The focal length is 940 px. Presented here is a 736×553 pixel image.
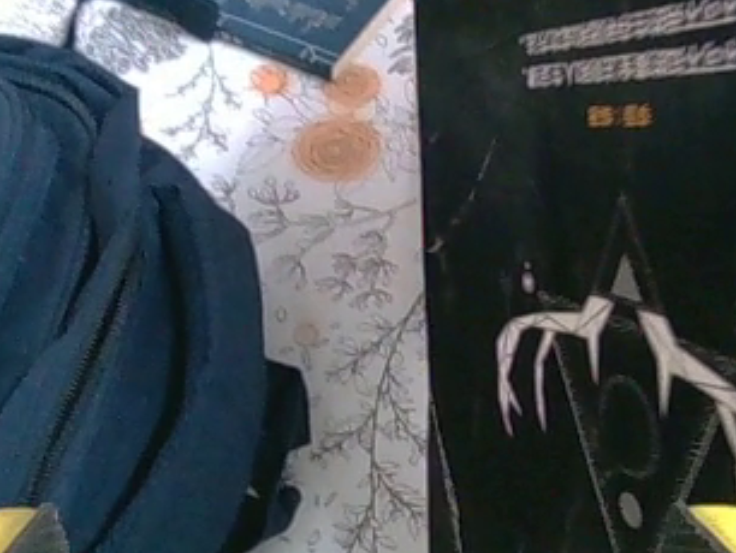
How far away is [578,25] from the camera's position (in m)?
0.157

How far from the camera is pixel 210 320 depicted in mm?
290

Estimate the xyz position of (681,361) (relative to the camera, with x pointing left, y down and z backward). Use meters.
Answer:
(-0.046, 0.012, -0.139)

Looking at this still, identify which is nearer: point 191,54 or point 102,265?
point 102,265

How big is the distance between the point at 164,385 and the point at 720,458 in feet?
0.610

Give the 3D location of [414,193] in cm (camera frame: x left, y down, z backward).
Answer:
(-2.0, -3.6, -40.0)

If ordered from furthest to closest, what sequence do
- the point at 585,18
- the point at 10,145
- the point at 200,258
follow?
1. the point at 10,145
2. the point at 200,258
3. the point at 585,18

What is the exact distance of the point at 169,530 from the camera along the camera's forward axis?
0.264 meters

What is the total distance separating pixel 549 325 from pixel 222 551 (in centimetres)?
17.1

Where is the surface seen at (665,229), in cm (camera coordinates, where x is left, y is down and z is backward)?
(-4.4, -0.7, -14.1)

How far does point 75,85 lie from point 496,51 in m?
0.242

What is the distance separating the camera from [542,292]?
176 mm

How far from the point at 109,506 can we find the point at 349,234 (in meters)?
0.161

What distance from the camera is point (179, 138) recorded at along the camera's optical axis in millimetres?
421

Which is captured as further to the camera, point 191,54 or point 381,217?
point 191,54

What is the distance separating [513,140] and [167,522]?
5.94 inches

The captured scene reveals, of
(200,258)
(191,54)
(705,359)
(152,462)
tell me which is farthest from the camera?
(191,54)

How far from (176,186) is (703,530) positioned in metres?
0.264

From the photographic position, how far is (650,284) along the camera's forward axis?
145mm

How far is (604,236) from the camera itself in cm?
15.6

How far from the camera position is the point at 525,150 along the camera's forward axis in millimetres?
177

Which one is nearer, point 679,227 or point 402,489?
point 679,227

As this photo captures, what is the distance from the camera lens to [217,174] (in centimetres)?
40.7
